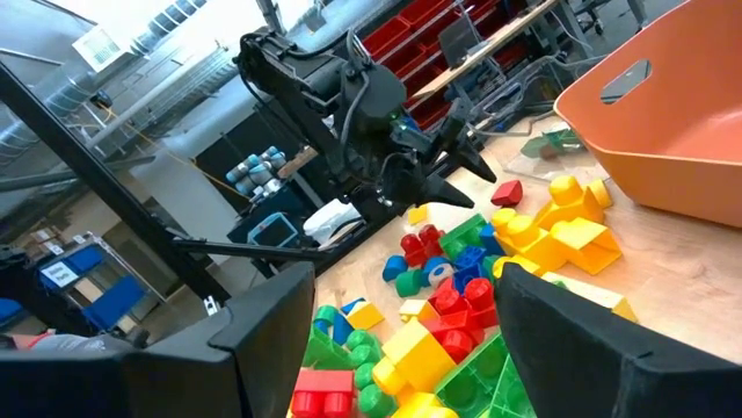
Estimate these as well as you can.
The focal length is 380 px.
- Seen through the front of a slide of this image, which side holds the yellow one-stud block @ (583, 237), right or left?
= right
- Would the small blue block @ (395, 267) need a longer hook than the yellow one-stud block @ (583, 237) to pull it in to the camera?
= yes
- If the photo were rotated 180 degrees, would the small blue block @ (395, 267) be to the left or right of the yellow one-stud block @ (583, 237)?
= right
